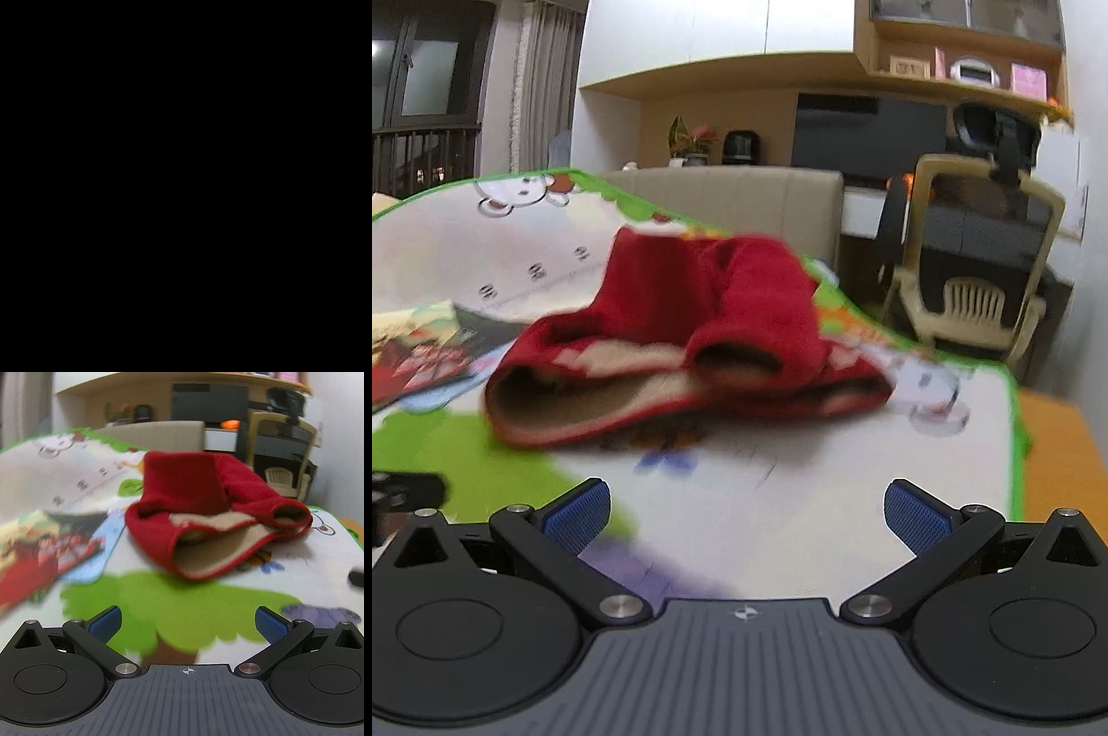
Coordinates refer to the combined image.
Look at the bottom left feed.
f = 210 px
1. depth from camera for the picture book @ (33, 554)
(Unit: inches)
It's 11.1 inches away.
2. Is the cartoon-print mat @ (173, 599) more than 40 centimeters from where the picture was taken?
nope
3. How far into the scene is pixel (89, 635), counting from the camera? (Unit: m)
It's 0.079 meters away.
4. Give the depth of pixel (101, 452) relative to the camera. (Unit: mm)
It's about 686 millimeters away.
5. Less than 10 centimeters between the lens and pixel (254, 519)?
nope
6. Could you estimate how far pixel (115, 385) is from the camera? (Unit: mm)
Somewhere near 1524 millimeters.
